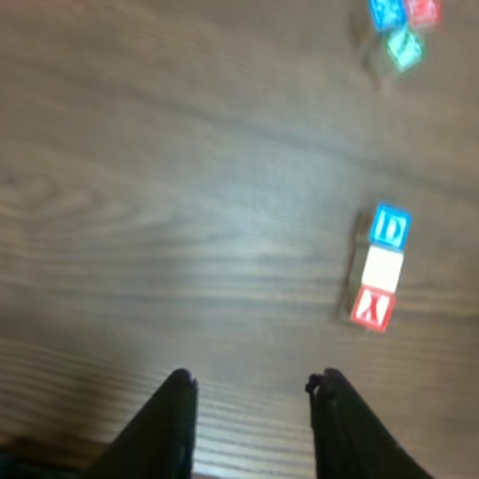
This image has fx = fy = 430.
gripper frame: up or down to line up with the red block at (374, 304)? down
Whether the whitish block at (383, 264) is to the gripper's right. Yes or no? yes
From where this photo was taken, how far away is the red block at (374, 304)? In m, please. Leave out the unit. 0.339
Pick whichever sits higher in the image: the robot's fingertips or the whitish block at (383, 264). the whitish block at (383, 264)
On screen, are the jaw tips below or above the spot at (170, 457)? above
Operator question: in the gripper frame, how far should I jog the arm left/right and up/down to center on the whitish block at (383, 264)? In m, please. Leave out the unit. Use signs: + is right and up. (+0.105, -0.095)
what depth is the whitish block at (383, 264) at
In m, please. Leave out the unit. 0.341
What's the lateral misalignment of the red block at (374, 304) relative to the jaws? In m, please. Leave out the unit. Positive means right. +0.097
